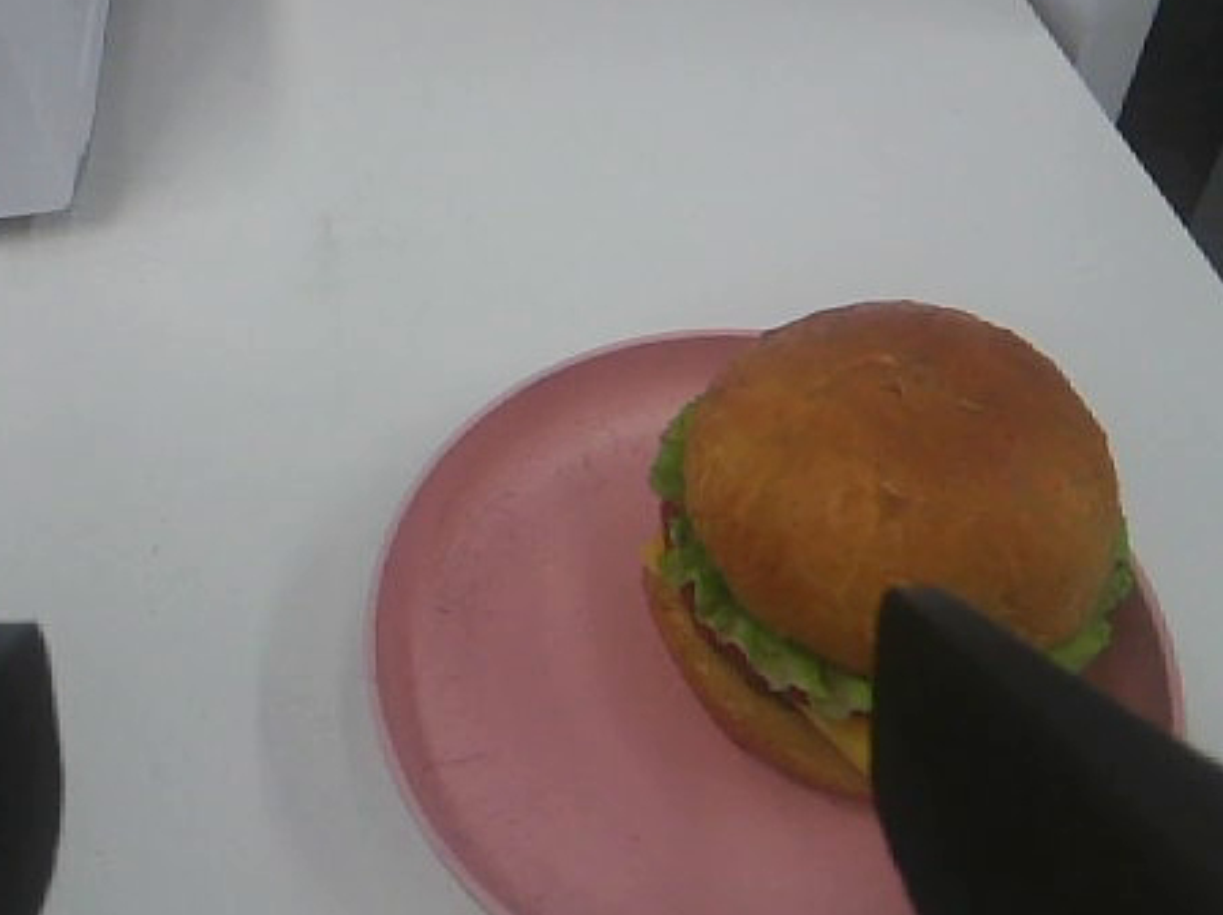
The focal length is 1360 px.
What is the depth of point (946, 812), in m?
0.103
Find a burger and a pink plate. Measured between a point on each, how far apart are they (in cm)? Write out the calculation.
Burger: at (883, 445), depth ≈ 31.9 cm
Pink plate: at (720, 894), depth ≈ 34.3 cm
Gap across the image ≈ 11.9 cm
Depth gap = 34.3 − 31.9 = 2.4 cm
Straight-line distance = √(gap across the image² + depth gap²) = √(11.9² + 2.4²) = 12.1 cm
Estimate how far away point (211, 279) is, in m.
0.518
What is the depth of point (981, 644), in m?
0.101
